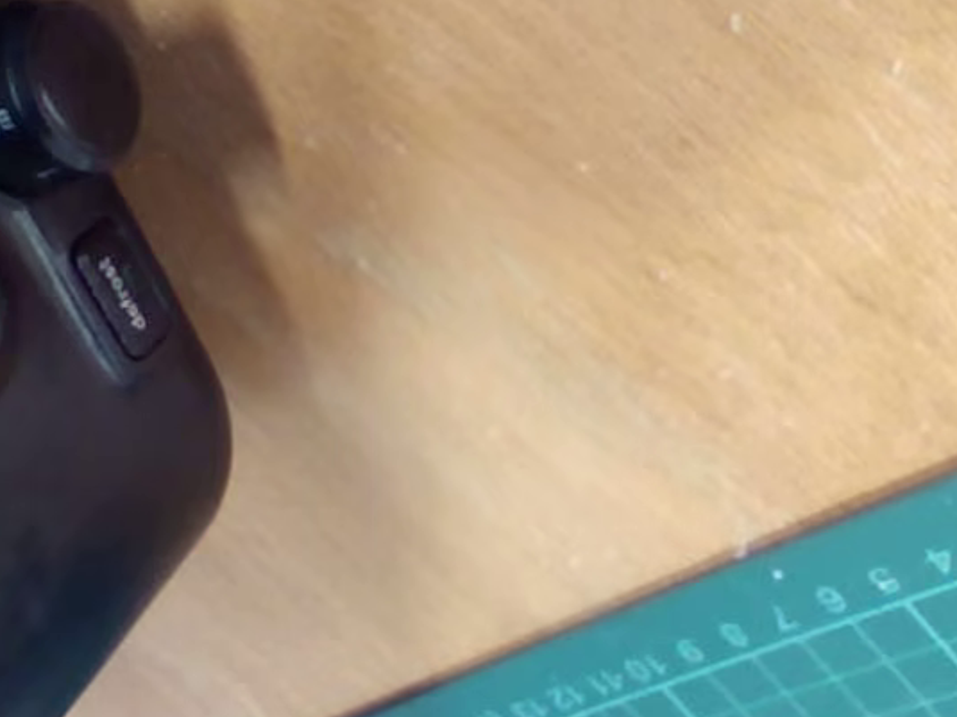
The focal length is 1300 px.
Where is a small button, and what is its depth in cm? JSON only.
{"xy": [111, 258], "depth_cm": 30.5}
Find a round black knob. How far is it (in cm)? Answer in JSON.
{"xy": [40, 79], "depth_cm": 26.2}
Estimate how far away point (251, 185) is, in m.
0.343
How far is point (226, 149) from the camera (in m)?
0.340
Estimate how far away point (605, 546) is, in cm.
35.9
